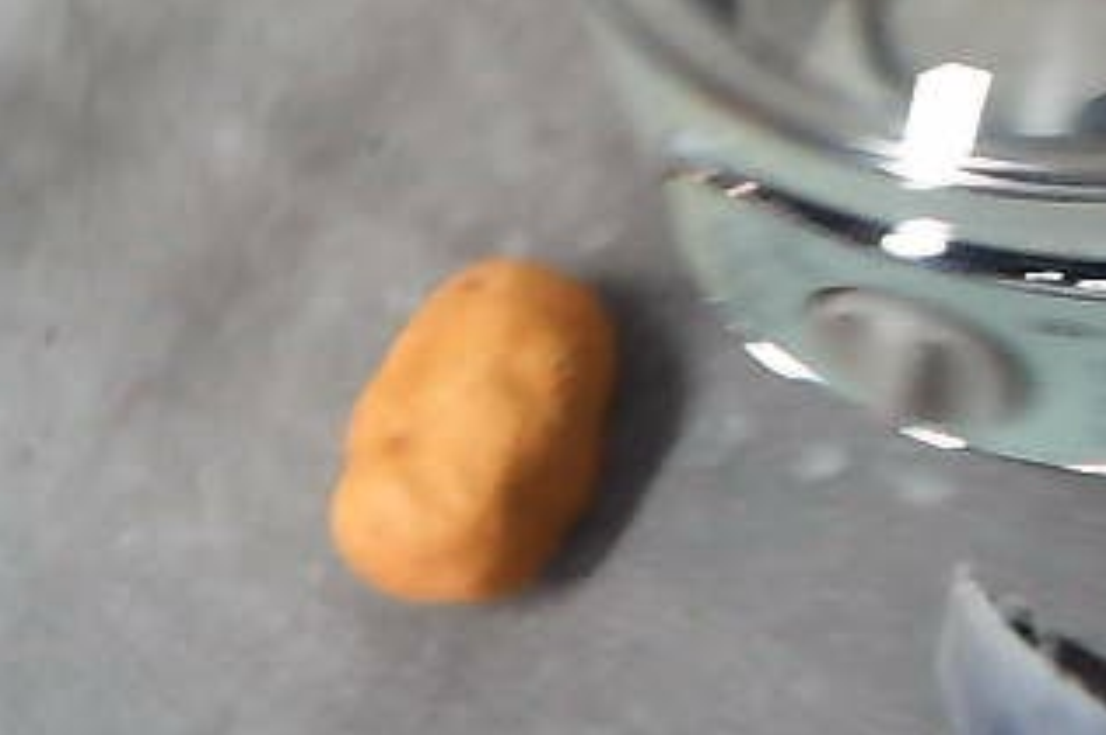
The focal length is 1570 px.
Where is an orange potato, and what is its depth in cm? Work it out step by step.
Pixel: (474, 432)
Endpoints: (440, 599), (516, 261)
Size in the image = √((516 − 440)² + (599 − 261)²) = 346 px
Real size ≈ 8.7 cm
Depth = focal length × real size / size in the image = 1570 × 8.7 / 346 = 39.5 cm
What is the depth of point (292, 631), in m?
0.420
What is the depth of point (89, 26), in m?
0.562
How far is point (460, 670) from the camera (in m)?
0.397
